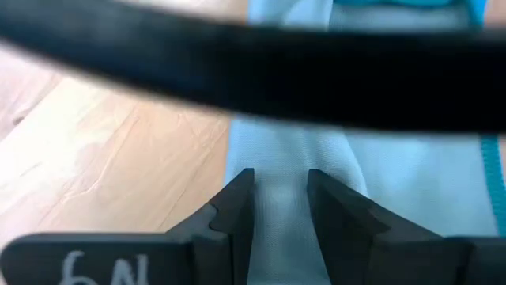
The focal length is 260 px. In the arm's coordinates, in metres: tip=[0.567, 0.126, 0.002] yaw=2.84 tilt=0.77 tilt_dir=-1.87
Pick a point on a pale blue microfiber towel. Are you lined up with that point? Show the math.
Pale blue microfiber towel: pixel (428, 174)
Going straight down, the gripper lands at: (276, 191)
Gap right in the picture ~ 0.070 m
Gap up in the picture ~ 0.006 m
Picture right, in the arm's axes = (cos(yaw), sin(yaw)) = (cos(2.84), sin(2.84)) = (-0.955, 0.297)
Picture up, in the arm's axes = (-sin(yaw), cos(yaw)) = (-0.297, -0.955)
Move = gap right * picture right + gap up * picture up = 0.070 * (-0.955, 0.297) + 0.006 * (-0.297, -0.955) = (-0.069, 0.015) m
Goal = tip + move = (0.567, 0.126) + (-0.069, 0.015) = (0.498, 0.141) m
Distance to move = sqrt((-0.069)**2 + 0.015**2) = 0.071 m
Lined up (within 0.02 m)? 0.071 >= 0.02, so no
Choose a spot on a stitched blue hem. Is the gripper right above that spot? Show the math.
Stitched blue hem: pixel (491, 155)
Going straight down, the gripper lands at: (276, 191)
Gap right in the picture ~ 0.102 m
Gap up in the picture ~ 0.015 m
Picture right, in the arm's axes = (cos(yaw), sin(yaw)) = (cos(2.84), sin(2.84)) = (-0.955, 0.297)
Picture up, in the arm's axes = (-sin(yaw), cos(yaw)) = (-0.297, -0.955)
Move = gap right * picture right + gap up * picture up = 0.102 * (-0.955, 0.297) + 0.015 * (-0.297, -0.955) = (-0.102, 0.016) m
Goal = tip + move = (0.567, 0.126) + (-0.102, 0.016) = (0.465, 0.142) m
Distance to move = sqrt((-0.102)**2 + 0.016**2) = 0.103 m
Lined up (within 0.02 m)? 0.103 >= 0.02, so no
